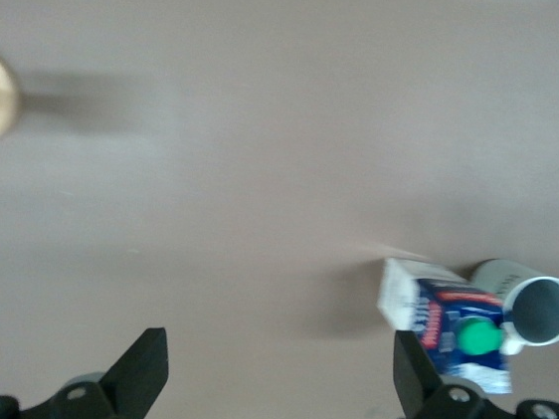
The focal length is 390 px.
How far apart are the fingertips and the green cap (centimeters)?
24.0 cm
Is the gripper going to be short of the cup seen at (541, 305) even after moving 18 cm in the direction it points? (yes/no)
yes
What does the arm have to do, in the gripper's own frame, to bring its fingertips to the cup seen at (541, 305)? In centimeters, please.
30.8 cm right, 8.8 cm down and 31.1 cm forward
